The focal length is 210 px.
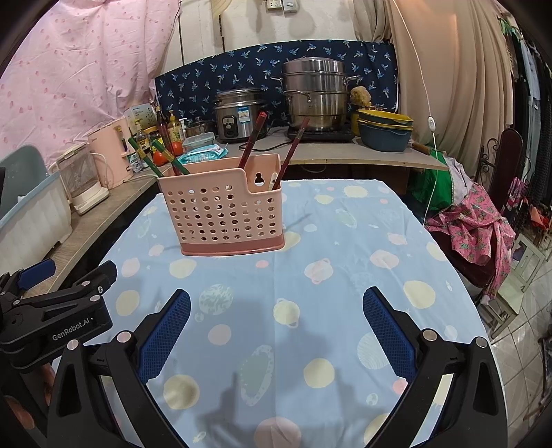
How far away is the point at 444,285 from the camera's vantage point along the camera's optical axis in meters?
0.250

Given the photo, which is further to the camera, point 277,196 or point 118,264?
point 118,264

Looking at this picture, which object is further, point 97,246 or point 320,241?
point 97,246

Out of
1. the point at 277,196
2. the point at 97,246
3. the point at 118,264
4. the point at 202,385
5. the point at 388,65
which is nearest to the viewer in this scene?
the point at 202,385

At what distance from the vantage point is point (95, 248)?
383mm

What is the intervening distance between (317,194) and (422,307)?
0.344 meters

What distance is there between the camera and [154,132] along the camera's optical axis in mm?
903

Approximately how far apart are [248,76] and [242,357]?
1.248 metres

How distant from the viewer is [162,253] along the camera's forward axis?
0.356m

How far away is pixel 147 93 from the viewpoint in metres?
0.932

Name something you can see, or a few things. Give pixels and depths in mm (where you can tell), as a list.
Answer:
- rice cooker (240, 115): 843 mm
- chair (469, 268)
- steel steamer pot (315, 94): 701 mm

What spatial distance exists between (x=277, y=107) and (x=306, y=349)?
3.965 ft

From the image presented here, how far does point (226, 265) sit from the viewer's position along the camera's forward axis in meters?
0.328

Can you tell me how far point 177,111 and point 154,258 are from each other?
1.189 meters

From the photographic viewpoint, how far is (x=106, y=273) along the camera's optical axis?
0.125 metres

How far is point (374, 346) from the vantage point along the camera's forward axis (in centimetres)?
20.2

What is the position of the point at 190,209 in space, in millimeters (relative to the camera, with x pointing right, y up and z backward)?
(-132, 34, -306)

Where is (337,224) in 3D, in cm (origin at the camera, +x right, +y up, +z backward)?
(11.4, 1.3, -39.4)
